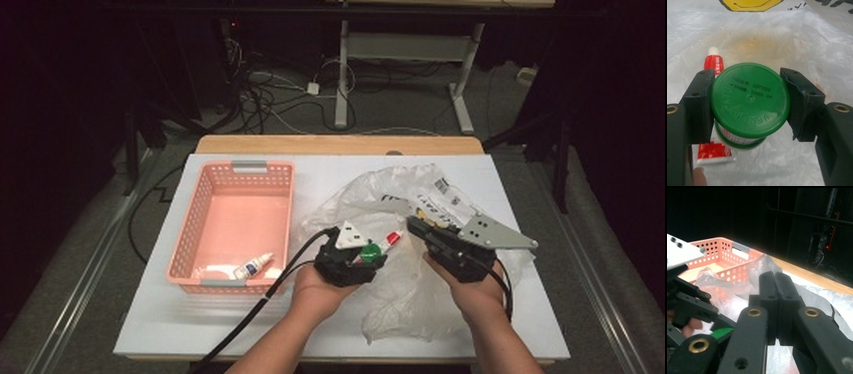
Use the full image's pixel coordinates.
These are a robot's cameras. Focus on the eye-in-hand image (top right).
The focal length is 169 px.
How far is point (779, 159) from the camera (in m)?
0.153
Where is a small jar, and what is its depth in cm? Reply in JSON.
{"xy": [750, 101], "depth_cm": 7.3}
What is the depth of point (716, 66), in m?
0.190
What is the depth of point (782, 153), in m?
0.156
